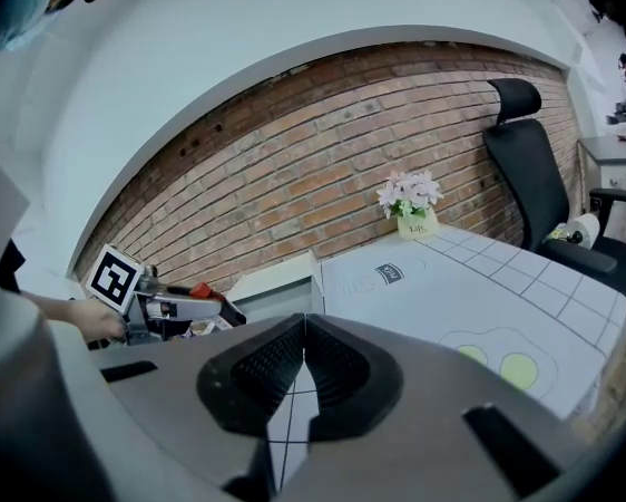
spatial distance the point at (246, 163) to the point at (345, 179) (mm) = 359
dist the point at (403, 89) to the point at (276, 332) (mm) = 795
measured depth of the point at (379, 309) (mm) = 299
direct distance the point at (440, 301)–the point at (217, 227) (mm) = 717
camera range to the point at (440, 301) (mm) = 244
